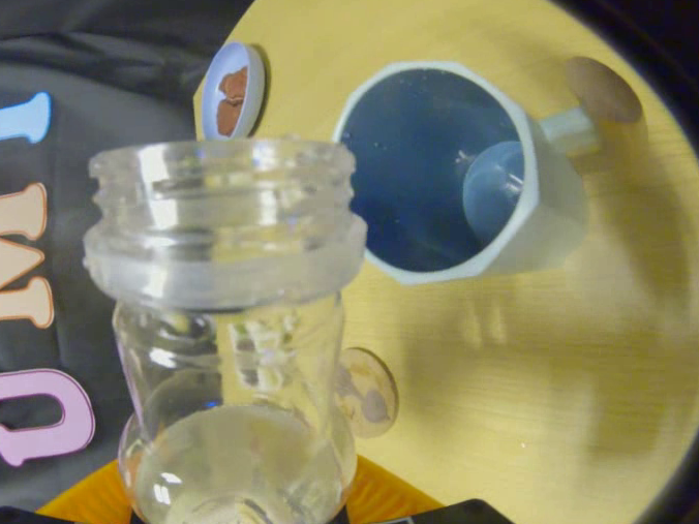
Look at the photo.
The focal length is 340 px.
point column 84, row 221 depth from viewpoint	55.7 centimeters
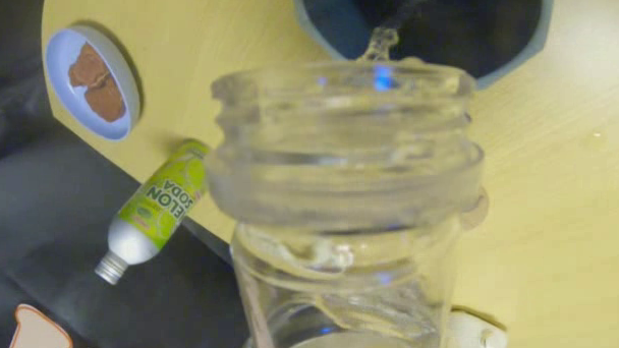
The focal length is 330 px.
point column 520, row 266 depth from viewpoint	29.3 centimeters
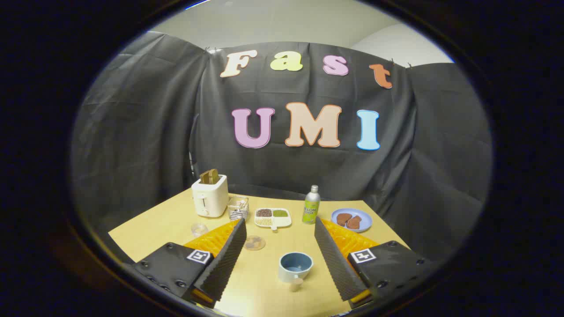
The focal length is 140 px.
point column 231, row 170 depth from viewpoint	97.6 centimeters
